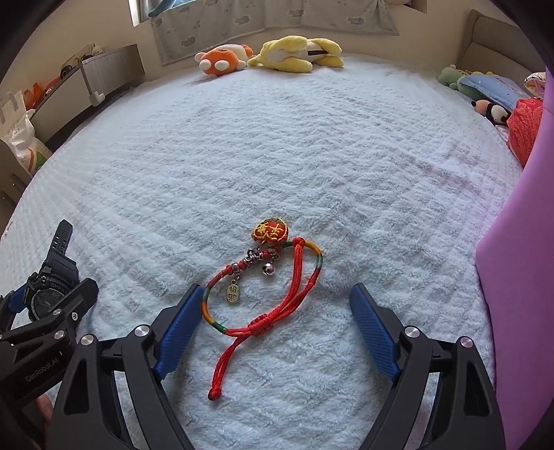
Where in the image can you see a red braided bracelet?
(274, 294)

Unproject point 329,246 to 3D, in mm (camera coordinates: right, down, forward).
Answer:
(30, 6, 120)

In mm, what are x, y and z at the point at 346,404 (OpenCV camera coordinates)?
(31, 77, 71)

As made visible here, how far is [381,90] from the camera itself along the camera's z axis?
321 mm

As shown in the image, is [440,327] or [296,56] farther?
[296,56]

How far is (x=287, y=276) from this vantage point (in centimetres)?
11.1

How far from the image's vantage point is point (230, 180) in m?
0.16

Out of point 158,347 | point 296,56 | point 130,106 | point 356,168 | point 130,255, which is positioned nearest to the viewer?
point 158,347

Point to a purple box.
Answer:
(519, 263)

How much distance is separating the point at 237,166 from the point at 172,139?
0.426 ft

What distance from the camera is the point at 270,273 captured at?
0.11m

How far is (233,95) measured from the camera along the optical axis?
30.8cm

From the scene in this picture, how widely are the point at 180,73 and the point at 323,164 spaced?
0.90 metres

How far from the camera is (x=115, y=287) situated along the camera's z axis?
11.1 cm

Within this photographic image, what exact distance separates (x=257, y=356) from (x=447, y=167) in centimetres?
24.5

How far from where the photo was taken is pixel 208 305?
10.3 centimetres

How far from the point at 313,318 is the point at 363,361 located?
1.33 inches

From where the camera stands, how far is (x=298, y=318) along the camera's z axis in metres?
0.10

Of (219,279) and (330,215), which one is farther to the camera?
(330,215)
